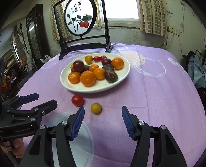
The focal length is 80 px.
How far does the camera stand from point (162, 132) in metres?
0.053

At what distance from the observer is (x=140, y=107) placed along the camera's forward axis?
0.582ft

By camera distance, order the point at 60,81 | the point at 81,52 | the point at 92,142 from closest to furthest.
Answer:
1. the point at 92,142
2. the point at 60,81
3. the point at 81,52

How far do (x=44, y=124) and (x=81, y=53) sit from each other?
0.439 meters

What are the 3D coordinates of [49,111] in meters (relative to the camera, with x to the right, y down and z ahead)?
(-0.087, 0.039, 0.102)

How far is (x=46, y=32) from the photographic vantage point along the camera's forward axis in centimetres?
96.9

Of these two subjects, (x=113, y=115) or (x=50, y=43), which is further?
(x=50, y=43)

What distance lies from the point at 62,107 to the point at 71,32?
50.3 centimetres

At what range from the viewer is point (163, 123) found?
131 mm

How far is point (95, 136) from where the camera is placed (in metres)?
0.144

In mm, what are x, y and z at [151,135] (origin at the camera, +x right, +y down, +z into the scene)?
(51, 52, 62)

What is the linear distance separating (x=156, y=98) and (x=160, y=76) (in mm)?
107

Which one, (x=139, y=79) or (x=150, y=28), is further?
(x=150, y=28)

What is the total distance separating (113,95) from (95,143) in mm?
132

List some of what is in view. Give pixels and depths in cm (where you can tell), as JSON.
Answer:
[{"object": "loose red tomato", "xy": [77, 100], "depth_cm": 18.7}, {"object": "round painted screen", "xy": [80, 18]}, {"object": "white oval plate", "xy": [64, 82], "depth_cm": 24.1}, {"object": "small yellow fruit", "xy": [95, 108], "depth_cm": 17.4}]

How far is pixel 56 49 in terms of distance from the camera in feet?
4.076

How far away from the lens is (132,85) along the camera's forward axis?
0.231 metres

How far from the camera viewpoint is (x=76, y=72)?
0.250 meters
